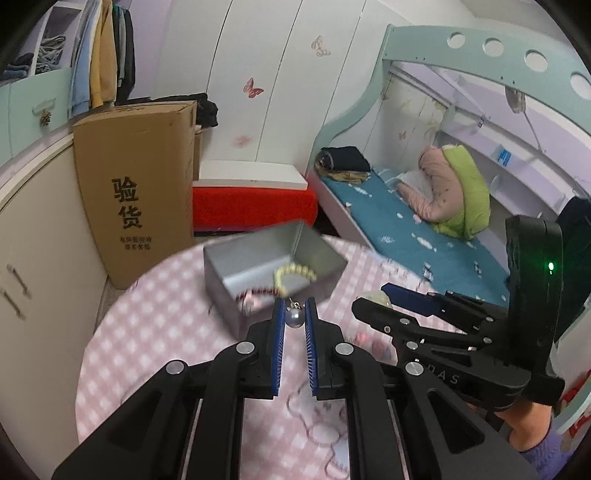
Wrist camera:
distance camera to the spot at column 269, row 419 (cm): 17.1
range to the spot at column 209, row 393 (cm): 5.2
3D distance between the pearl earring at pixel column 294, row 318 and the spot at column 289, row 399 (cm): 13.3
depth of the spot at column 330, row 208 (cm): 132.8
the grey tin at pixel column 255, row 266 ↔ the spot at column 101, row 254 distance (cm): 93.7
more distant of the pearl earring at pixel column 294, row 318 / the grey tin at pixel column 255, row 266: grey tin
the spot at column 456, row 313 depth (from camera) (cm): 15.4
